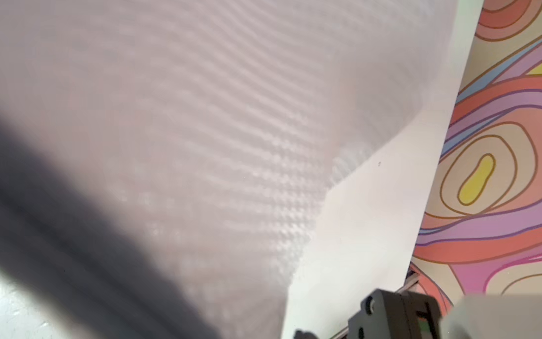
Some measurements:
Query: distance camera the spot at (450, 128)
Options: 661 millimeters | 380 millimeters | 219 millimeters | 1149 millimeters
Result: 661 millimeters
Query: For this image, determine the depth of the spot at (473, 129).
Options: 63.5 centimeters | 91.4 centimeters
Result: 63.5 centimeters
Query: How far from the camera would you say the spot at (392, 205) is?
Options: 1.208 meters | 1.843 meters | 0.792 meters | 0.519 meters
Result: 0.519 meters
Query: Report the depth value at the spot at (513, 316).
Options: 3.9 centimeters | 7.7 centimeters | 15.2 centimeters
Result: 7.7 centimeters
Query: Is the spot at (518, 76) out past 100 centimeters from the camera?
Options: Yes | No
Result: No
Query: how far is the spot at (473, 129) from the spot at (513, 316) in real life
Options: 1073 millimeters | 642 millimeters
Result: 642 millimeters
